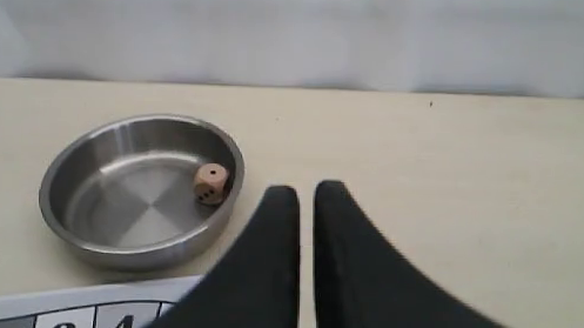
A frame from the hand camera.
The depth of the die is 543 millimeters.
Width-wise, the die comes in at 29 millimeters.
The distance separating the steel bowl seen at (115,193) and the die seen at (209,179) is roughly 98 millimeters.
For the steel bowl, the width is 170 millimeters.
